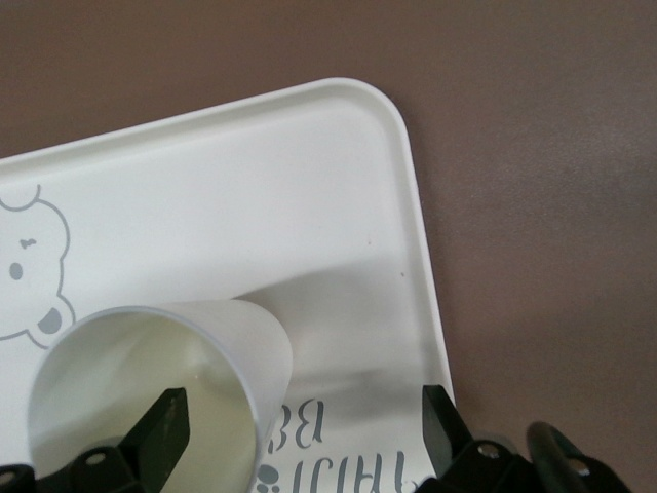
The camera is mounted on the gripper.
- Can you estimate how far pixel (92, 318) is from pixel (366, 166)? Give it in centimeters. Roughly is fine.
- 13 cm
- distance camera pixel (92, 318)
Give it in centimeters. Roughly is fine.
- 13 cm
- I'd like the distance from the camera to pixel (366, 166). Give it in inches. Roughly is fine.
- 7 in
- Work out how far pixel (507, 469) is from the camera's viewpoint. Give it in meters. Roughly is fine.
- 0.10 m
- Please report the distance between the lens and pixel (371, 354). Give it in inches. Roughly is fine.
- 8 in
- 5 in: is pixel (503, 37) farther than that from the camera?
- yes
